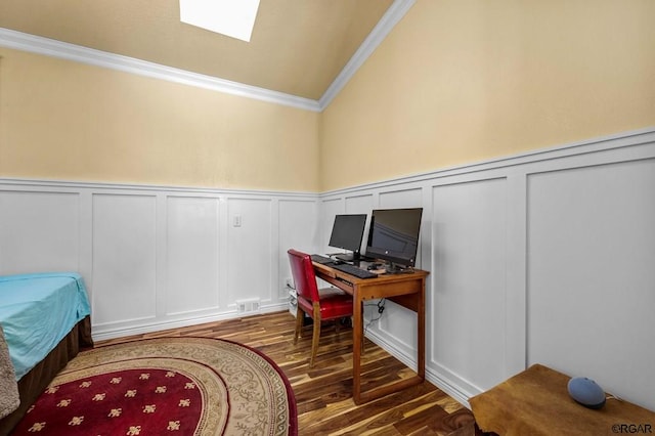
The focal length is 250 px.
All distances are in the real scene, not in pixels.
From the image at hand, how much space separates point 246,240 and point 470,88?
271 centimetres

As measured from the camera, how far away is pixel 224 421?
58.1 inches

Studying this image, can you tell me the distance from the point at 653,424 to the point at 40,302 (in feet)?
10.2

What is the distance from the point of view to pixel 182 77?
2861 millimetres

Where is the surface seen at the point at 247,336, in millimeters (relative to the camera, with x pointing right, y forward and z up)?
(-820, 2590, -1206)

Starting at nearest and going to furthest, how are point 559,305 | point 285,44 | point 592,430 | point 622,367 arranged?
point 592,430
point 622,367
point 559,305
point 285,44

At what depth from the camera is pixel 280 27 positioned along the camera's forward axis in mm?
2473

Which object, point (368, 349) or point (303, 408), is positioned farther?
point (368, 349)

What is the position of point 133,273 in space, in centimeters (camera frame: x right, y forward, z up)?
(-203, 266, -58)

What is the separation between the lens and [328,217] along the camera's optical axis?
340cm

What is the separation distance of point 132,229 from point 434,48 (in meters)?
3.24

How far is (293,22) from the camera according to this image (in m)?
2.43

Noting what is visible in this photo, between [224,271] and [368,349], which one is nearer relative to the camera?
[368,349]

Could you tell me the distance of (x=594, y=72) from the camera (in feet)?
3.59

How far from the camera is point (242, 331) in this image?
2.72 meters

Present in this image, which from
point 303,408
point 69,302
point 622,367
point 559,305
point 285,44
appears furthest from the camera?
point 285,44

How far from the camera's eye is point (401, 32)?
83.3 inches

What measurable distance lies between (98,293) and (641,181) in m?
3.93

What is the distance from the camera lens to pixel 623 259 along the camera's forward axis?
1.03 meters

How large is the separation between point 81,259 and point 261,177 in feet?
6.48

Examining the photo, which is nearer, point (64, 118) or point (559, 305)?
point (559, 305)

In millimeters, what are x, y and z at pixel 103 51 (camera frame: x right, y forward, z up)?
(-2227, 2527, 1656)

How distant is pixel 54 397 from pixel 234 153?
2.54 m
